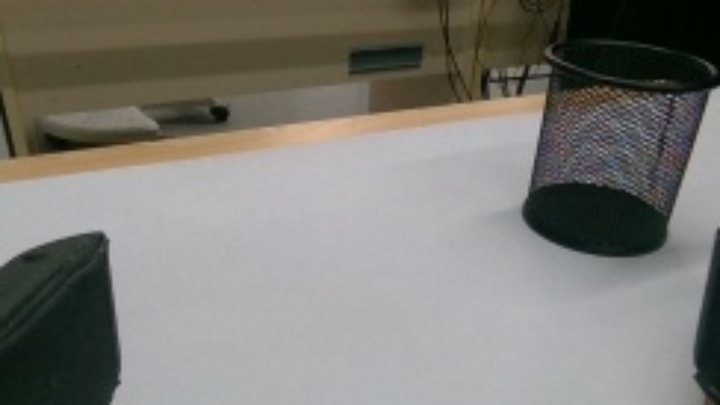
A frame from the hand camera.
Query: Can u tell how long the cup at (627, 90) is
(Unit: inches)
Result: 4.7 inches
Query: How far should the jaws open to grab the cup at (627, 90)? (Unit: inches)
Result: 2.9 inches
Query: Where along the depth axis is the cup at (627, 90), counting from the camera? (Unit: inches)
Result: 12.2 inches
